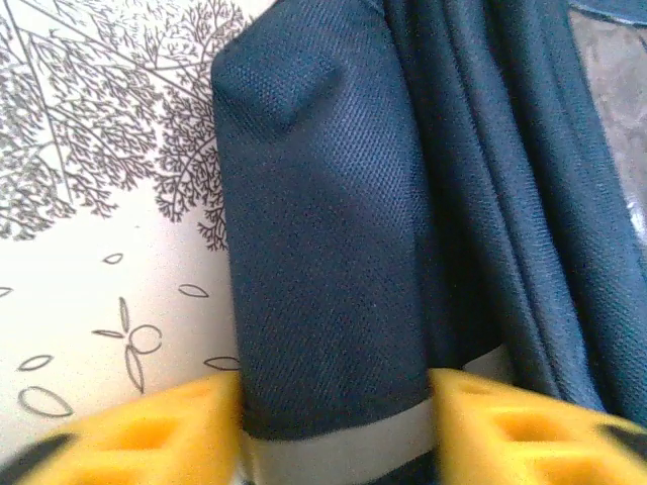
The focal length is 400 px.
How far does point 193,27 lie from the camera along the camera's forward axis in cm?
10.2

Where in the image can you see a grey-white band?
[346, 455]

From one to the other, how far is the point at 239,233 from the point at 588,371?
80 millimetres

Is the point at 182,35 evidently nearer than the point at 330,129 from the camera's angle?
No

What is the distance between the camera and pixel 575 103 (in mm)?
90

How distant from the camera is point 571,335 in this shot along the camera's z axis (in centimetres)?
8.2

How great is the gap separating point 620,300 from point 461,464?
0.160 feet

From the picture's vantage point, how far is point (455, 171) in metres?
0.088

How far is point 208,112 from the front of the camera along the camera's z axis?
102 mm

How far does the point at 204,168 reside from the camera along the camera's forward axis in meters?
0.100

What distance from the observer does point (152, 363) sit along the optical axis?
0.087 meters

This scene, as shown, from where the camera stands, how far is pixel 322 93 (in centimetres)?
8.1

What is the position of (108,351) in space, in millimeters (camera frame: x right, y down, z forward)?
(-46, 23, 82)

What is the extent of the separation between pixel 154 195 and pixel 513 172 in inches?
3.20

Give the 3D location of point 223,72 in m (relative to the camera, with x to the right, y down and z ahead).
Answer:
(-0.021, -0.035, 0.080)

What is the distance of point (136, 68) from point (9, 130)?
3.1 centimetres

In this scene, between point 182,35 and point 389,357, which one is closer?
point 389,357
